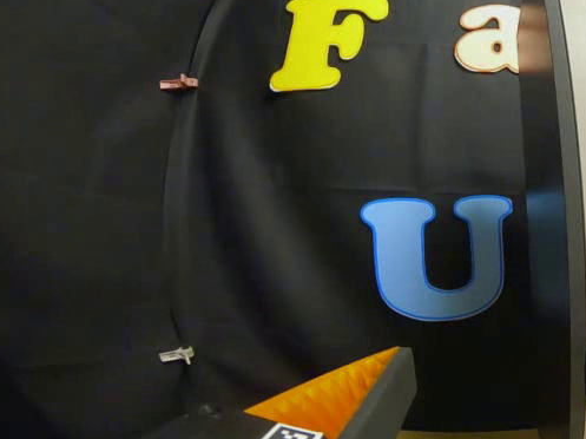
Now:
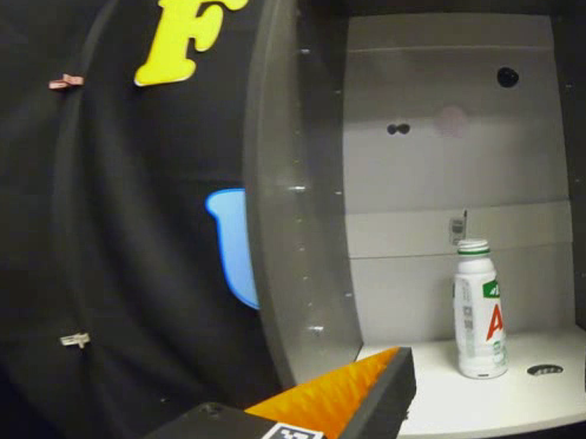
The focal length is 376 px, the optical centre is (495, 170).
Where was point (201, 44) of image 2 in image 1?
[345, 52]
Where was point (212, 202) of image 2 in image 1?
[368, 212]
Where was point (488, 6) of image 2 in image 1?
out of view
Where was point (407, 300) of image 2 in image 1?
out of view
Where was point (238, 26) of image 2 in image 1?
[385, 39]
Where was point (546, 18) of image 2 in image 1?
out of view
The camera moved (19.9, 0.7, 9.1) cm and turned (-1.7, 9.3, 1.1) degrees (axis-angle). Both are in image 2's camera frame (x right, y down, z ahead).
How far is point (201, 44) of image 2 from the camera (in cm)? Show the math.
In image 1: (345, 52)
Lens distortion: too large to triangulate
Depth ≈ 63.3 cm
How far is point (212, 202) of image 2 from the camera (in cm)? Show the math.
In image 1: (368, 212)
Lens distortion: too large to triangulate
Depth ≈ 60.7 cm
